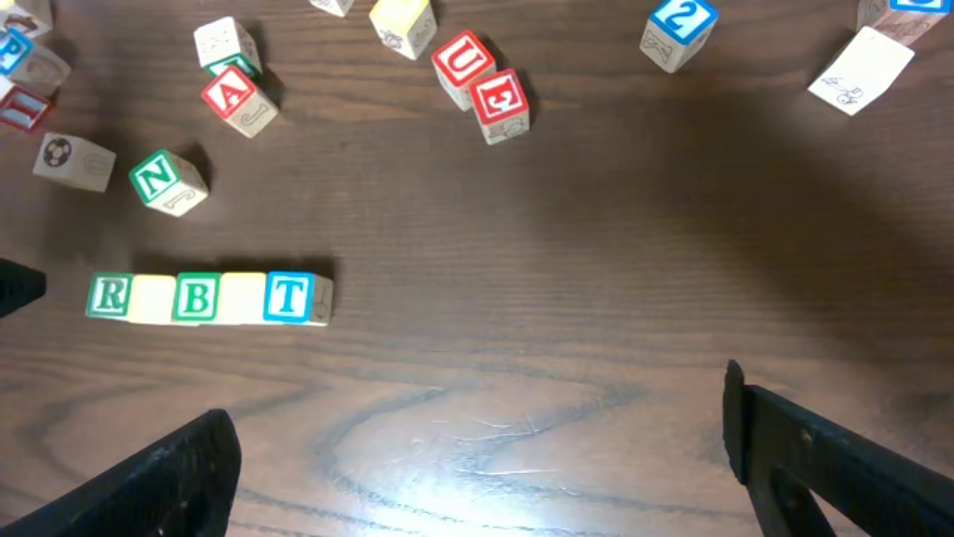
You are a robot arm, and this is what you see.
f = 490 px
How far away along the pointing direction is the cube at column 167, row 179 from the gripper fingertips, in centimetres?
23.4
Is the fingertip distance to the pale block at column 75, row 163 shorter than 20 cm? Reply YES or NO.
NO
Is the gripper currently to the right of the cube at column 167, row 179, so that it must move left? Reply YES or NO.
YES
